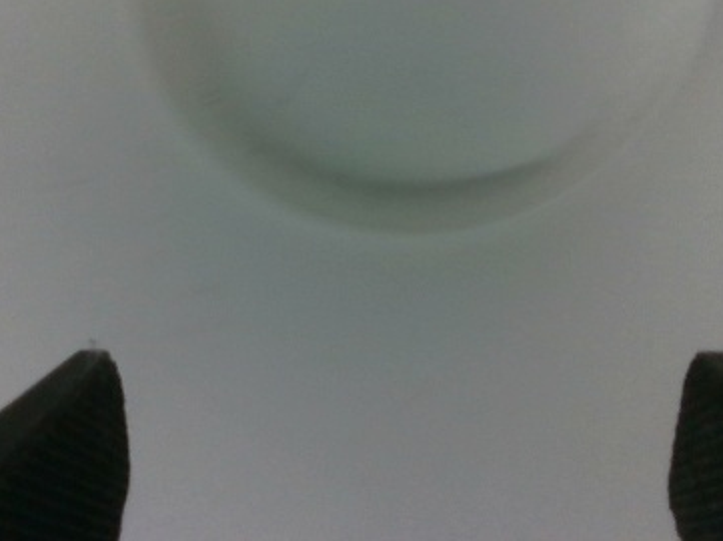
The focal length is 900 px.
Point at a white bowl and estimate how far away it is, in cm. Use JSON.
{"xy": [425, 11], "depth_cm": 29.4}
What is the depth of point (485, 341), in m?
0.28
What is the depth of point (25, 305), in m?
0.29
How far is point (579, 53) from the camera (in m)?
0.29
